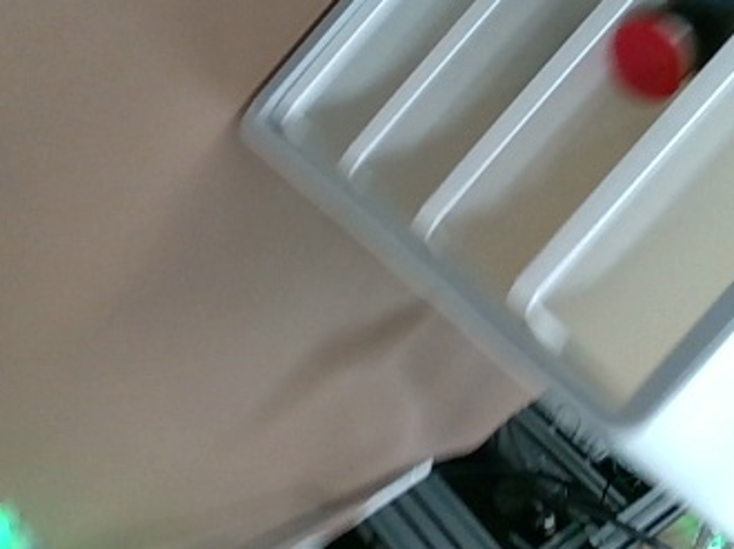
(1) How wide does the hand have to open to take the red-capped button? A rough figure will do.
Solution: 4 cm wide.
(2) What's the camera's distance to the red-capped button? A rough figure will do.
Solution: Roughly 38 cm.
